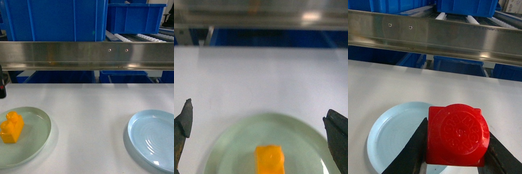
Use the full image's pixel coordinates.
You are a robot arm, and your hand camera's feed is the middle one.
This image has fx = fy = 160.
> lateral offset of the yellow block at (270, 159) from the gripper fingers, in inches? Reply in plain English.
The left/right displacement of the yellow block at (270, 159) relative to the tool tip is 0.9 in to the right.
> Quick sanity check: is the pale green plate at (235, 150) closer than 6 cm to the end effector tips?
no
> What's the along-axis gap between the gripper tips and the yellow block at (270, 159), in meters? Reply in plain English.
Moving straight along its axis, the tool tip reaches the level of the yellow block at (270, 159) after 0.032 m.
